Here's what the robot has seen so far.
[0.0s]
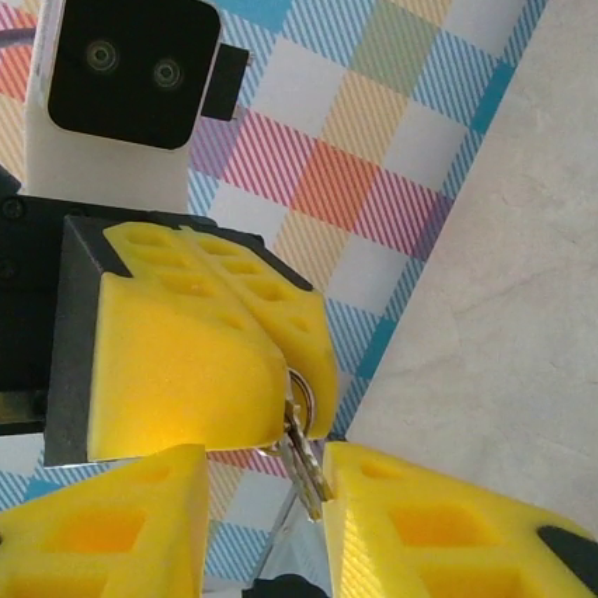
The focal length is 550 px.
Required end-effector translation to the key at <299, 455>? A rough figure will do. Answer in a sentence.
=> The fingertips will meet the key at <299, 455> after a gripper-frame move of 6 mm to the right, 5 mm up and 2 mm back.
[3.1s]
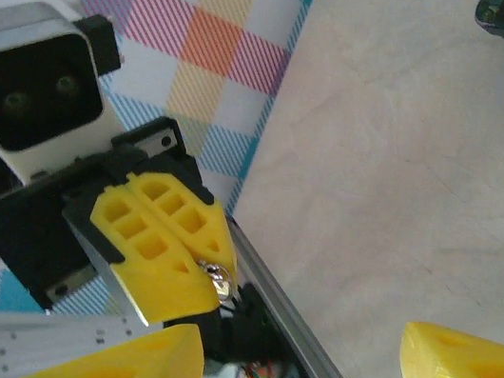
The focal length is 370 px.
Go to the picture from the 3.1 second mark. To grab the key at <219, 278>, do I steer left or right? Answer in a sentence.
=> Aligning the TCP with the key at <219, 278> requires a shift to the left.
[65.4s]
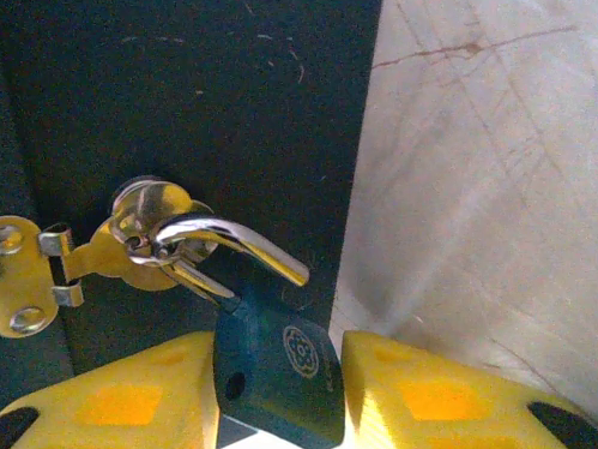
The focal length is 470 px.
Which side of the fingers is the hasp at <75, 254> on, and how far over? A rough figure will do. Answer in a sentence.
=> The arm's lateral step to align the jaws with the hasp at <75, 254> is 32 mm to the left.
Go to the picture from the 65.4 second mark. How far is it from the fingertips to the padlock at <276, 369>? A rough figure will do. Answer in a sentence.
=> The straight-line distance between the gripper tips and the padlock at <276, 369> is 16 mm.
